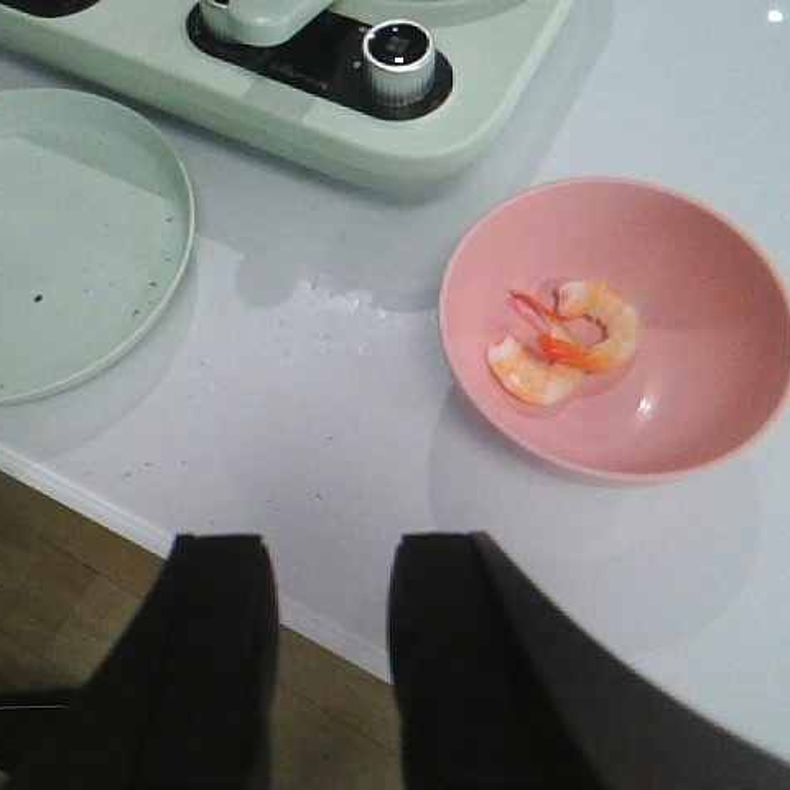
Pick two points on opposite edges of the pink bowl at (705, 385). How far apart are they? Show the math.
Real span ≈ 13.1 cm
Edge pixels: (449, 262), (787, 397)
Span in pixels = √((787 − 449)² + (397 − 262)²) = 364 px
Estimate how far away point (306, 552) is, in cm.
33.6
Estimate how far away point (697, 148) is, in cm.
42.0
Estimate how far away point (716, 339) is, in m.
0.337
